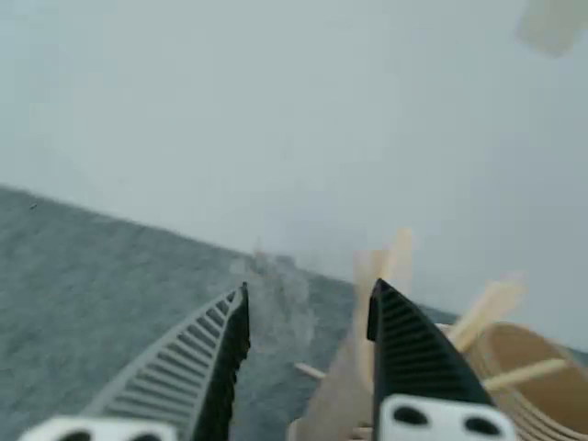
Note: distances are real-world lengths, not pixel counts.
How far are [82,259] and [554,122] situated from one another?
0.481 meters

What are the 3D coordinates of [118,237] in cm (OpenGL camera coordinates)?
(-18.4, -1.6, -43.7)

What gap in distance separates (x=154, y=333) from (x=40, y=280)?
4.43 inches

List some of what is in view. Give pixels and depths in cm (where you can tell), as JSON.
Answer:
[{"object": "pale wall", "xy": [277, 110], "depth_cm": 41.9}, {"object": "cups", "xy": [537, 387]}]

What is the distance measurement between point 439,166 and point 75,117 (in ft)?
1.266

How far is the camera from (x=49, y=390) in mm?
302

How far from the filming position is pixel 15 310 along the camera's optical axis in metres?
0.342

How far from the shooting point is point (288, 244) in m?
0.512

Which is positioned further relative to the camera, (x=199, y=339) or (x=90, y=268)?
(x=90, y=268)

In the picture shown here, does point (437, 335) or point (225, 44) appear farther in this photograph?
point (225, 44)

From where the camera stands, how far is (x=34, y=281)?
1.207 ft

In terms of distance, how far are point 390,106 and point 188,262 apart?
0.862ft

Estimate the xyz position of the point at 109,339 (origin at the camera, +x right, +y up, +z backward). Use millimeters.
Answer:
(-153, -98, -348)

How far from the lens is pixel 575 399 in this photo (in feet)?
0.825

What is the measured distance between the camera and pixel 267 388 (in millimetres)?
360

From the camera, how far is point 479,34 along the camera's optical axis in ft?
1.219

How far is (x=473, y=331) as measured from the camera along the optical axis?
25.1cm
